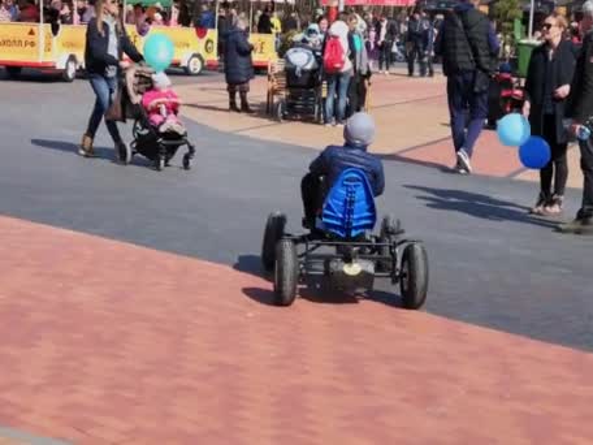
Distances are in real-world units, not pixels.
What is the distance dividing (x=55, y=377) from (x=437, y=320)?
2607mm

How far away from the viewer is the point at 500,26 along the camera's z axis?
1757 inches

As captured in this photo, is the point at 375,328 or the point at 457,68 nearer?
the point at 375,328

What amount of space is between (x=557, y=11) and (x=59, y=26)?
14.1 m

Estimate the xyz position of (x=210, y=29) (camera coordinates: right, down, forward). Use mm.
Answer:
(-2083, -4651, 30837)

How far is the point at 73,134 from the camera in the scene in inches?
633

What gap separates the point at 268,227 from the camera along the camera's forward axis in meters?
8.36

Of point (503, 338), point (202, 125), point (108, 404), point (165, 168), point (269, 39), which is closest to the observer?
point (108, 404)

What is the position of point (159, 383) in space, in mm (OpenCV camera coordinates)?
(-633, 741, 5905)

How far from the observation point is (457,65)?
14298 millimetres

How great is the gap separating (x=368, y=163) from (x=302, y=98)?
39.2 ft

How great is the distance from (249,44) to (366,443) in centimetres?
1542

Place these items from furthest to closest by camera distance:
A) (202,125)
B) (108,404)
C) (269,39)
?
1. (269,39)
2. (202,125)
3. (108,404)

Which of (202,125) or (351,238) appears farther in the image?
(202,125)

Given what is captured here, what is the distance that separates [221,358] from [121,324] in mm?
808

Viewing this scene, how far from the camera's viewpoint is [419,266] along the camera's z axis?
765 centimetres

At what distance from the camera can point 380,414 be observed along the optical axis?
568cm

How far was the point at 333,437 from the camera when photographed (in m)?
5.30

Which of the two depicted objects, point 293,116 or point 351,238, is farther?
point 293,116

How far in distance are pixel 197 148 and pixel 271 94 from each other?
5.10m

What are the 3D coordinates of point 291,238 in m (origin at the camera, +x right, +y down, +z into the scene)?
(-0.03, 0.10, 7.66)

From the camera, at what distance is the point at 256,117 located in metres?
19.8

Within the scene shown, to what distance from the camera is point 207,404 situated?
18.4 ft
